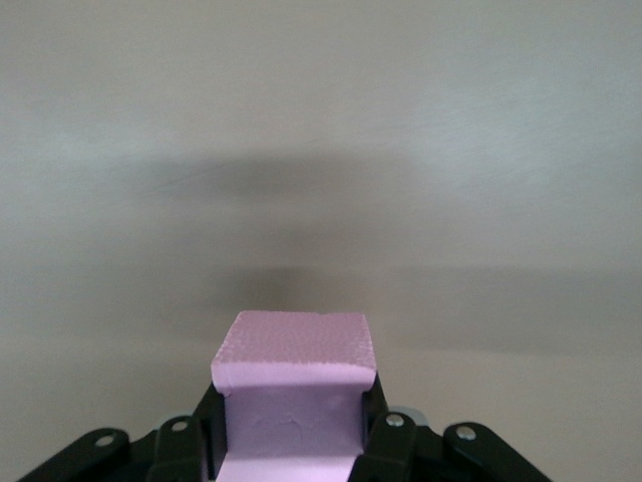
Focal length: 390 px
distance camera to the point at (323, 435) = 0.139 meters
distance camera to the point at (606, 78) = 0.248 meters
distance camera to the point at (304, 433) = 0.138 meters
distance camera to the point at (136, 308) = 0.333 meters
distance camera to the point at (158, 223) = 0.312 meters
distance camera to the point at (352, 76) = 0.268 meters
